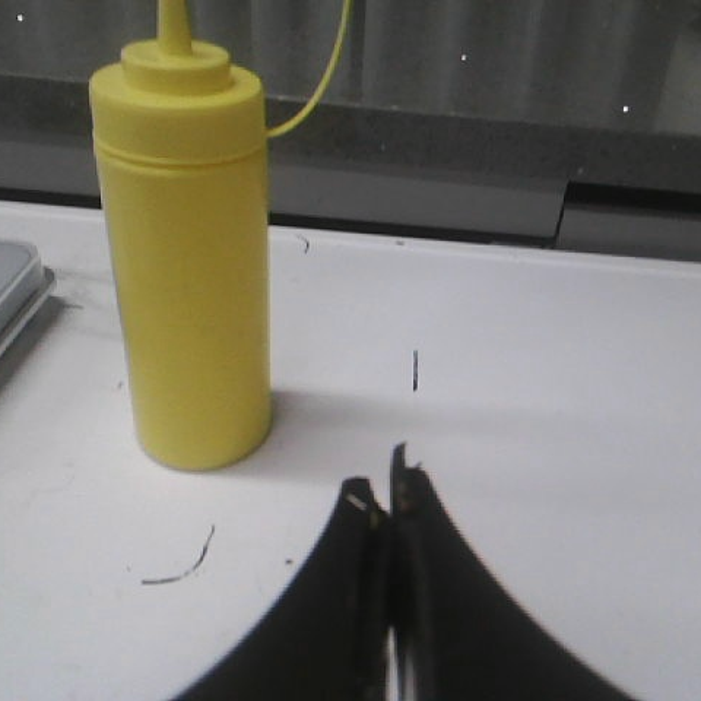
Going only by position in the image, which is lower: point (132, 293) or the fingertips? The fingertips are lower in the image.
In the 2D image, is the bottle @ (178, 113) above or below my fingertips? In the 2D image, the bottle @ (178, 113) is above the fingertips.
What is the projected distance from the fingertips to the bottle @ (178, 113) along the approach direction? Looking down the gripper's axis, the fingertips are behind the bottle by 15.0 centimetres.
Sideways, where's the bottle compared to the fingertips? To be in line with the bottle, the fingertips should slide 6.8 centimetres left.
